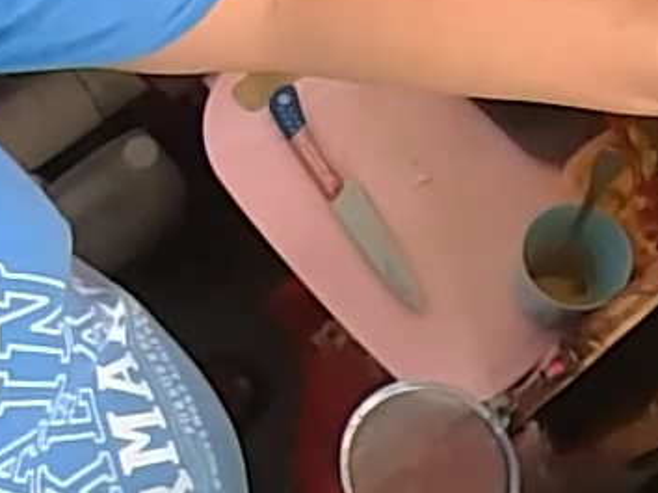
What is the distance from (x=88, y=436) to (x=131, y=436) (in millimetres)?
25

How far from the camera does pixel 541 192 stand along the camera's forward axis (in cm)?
81.8

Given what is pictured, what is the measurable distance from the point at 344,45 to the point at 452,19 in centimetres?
4.4

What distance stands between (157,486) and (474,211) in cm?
47.0

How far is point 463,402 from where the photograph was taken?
2.411 feet

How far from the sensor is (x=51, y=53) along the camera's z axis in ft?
1.184

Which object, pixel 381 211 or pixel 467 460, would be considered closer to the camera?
pixel 467 460

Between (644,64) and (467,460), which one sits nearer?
(644,64)

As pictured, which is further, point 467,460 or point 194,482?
point 467,460

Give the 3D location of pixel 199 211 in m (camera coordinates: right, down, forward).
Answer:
(-0.167, -0.046, 1.388)

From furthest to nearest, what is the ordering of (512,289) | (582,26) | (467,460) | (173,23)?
(512,289)
(467,460)
(582,26)
(173,23)

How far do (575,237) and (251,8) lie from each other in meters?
0.415

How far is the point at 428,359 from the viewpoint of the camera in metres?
0.801

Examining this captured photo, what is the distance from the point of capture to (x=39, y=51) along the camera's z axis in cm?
35.8

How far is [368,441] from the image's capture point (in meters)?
0.731

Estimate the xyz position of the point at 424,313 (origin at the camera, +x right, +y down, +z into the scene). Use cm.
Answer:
(7.3, 5.1, 81.8)

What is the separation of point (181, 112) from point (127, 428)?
1.049 metres

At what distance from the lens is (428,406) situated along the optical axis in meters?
0.735

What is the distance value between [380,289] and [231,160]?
0.159 metres

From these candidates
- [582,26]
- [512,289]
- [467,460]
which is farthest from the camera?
[512,289]

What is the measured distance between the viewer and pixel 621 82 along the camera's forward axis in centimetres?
44.6

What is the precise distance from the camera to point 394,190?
838 millimetres

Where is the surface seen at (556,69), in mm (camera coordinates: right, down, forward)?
(95, -74, 440)
